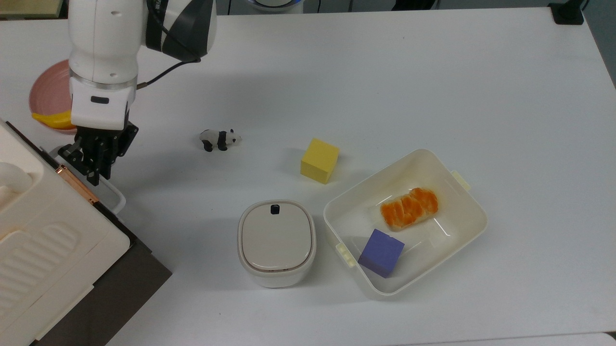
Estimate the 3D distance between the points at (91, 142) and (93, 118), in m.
0.113
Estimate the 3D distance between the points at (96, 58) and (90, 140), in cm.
15.4
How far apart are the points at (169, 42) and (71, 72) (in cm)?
13.3
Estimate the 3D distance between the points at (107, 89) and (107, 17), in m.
0.102
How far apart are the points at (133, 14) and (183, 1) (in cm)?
9.7
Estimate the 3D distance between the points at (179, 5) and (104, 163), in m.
0.304
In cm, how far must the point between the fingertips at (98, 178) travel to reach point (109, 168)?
3.0
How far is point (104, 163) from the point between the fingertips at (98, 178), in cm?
3.2
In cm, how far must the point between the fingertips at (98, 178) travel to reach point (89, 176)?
3.2
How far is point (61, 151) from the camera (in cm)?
63.2
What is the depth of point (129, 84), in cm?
58.7
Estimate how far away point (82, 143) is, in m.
0.635
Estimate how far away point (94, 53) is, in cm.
53.0
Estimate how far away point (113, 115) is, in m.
0.559
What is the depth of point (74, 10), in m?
0.503
